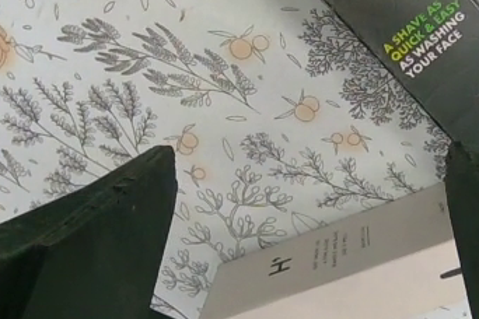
[INFO] the slim white box near (x=353, y=276) offset from gripper (L/R): 0.7 in right
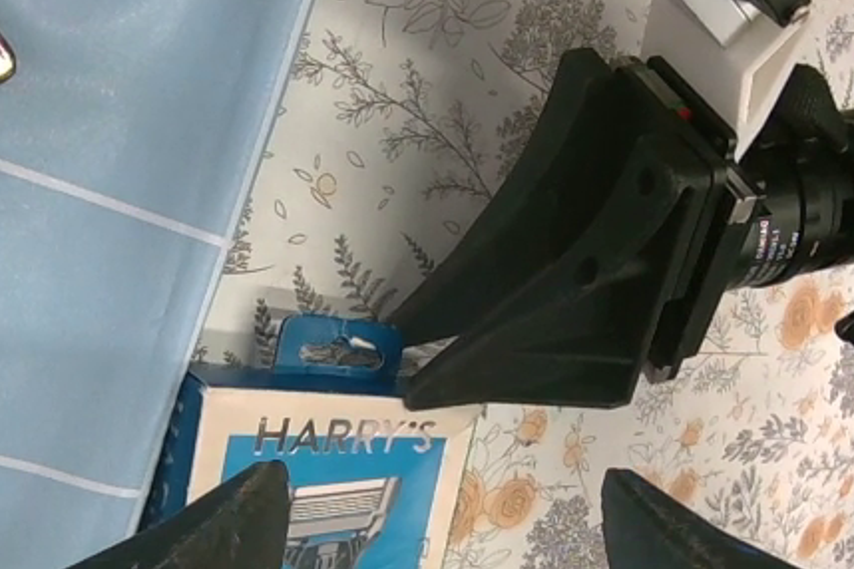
[INFO] the blue tiled cloth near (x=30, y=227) offset from gripper (L/R): 4.5 in left
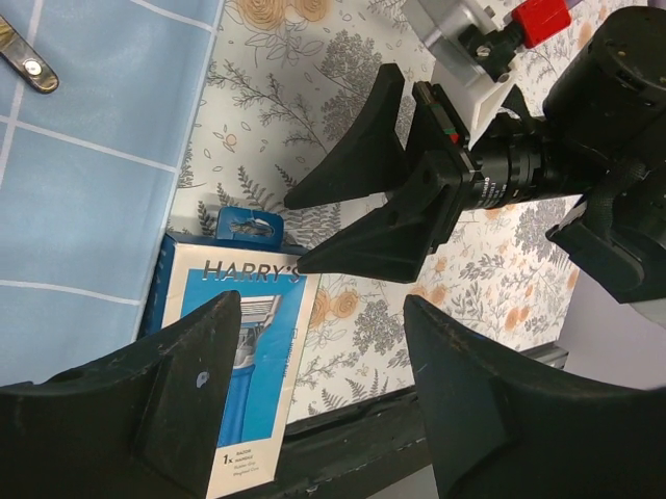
[INFO] the blue tiled cloth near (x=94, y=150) offset from gripper (L/R): 4.9 in left
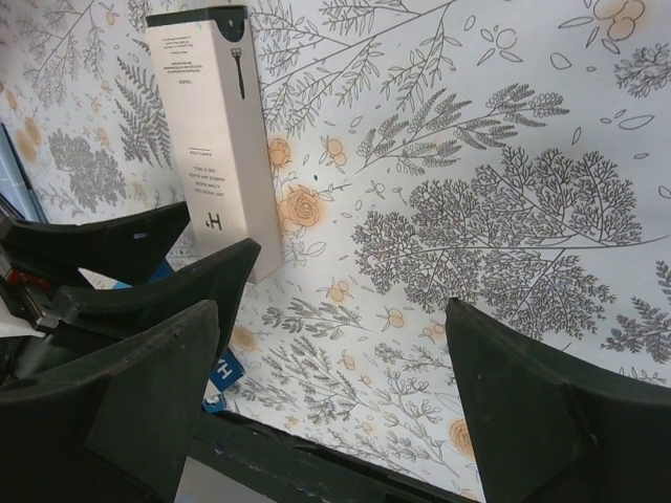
[INFO] the slim white box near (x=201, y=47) offset from gripper (L/R): 2.9 in left
